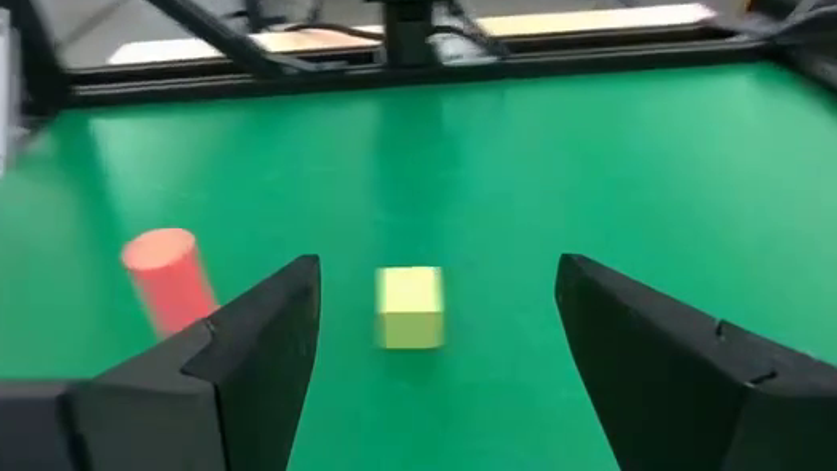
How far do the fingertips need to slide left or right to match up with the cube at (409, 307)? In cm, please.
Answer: 0.2 left
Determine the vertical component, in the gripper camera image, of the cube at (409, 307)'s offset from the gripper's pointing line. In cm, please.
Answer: 8.7 down
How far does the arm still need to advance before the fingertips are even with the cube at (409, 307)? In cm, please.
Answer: 11.8
